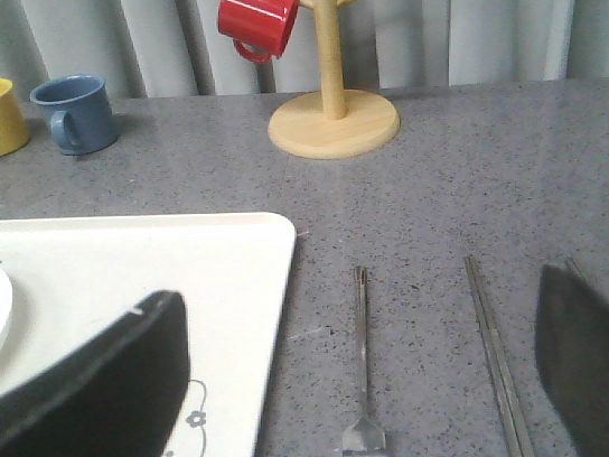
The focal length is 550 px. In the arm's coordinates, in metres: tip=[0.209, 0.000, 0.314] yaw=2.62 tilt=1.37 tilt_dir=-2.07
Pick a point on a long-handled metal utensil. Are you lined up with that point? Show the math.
Long-handled metal utensil: pixel (364, 439)
Going straight down, the gripper lands: below the picture
Error right in the picture ≈ -0.020 m
Error up in the picture ≈ 0.106 m
Picture right, in the arm's axes = (cos(yaw), sin(yaw)) = (cos(2.62), sin(2.62)) = (-0.867, 0.498)
Picture up, in the arm's axes = (-sin(yaw), cos(yaw)) = (-0.498, -0.867)
Move = error right * picture right + error up * picture up = -0.020 * (-0.867, 0.498) + 0.106 * (-0.498, -0.867) = (-0.035, -0.102) m
New position = tip + move = (0.209, 0.000) + (-0.035, -0.102) = (0.174, -0.102) m
Distance to move = sqrt((-0.035)^2 + (-0.102)^2) = 0.108 m
Lined up (within 0.02 m)? 0.108 >= 0.02, so no
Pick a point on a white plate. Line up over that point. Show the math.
White plate: pixel (78, 271)
Going straight down, the gripper lands: below the picture
Error right in the picture ≈ -0.246 m
Error up in the picture ≈ 0.251 m
Picture right, in the arm's axes = (cos(yaw), sin(yaw)) = (cos(2.62), sin(2.62)) = (-0.867, 0.498)
Picture up, in the arm's axes = (-sin(yaw), cos(yaw)) = (-0.498, -0.867)
Move = error right * picture right + error up * picture up = -0.246 * (-0.867, 0.498) + 0.251 * (-0.498, -0.867) = (0.088, -0.340) m
New position = tip + move = (0.209, 0.000) + (0.088, -0.340) = (0.297, -0.340) m
Distance to move = sqrt(0.088^2 + (-0.340)^2) = 0.351 m
Lined up before the move (within 0.02 m)? 0.351 >= 0.02, so no
